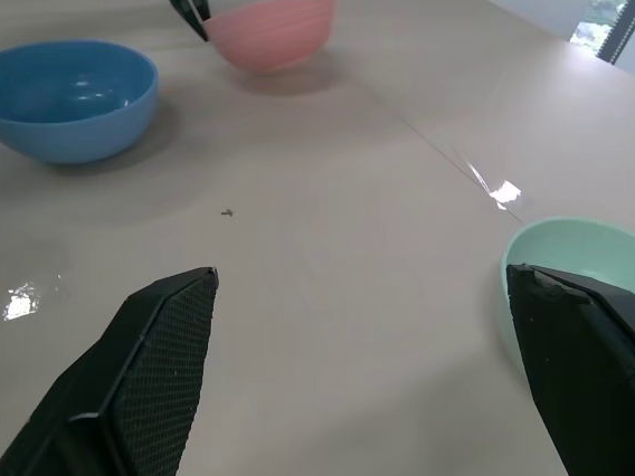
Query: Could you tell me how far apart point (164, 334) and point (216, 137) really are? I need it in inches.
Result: Roughly 13.5 in.
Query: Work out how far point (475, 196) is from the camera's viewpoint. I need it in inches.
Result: It's 14.8 in away.
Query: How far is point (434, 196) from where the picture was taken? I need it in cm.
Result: Close to 37.0 cm.
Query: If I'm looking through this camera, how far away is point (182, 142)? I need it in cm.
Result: Estimated at 38.2 cm.
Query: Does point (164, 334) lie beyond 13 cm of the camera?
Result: no
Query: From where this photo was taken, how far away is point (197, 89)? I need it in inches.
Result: I'd estimate 17.4 in.
